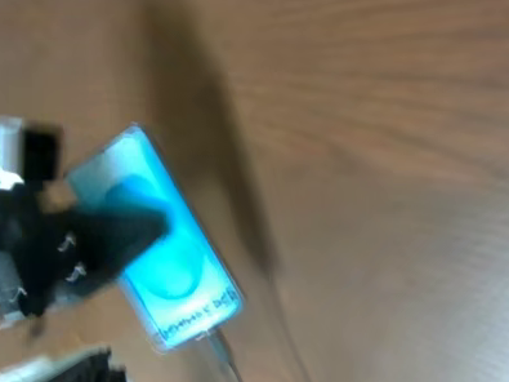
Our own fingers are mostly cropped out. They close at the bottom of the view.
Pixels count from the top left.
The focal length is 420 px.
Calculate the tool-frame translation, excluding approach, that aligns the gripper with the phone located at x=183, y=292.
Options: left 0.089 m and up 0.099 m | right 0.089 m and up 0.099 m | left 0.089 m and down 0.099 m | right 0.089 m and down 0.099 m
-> left 0.089 m and down 0.099 m
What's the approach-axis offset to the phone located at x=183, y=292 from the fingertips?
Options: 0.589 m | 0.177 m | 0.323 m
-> 0.177 m
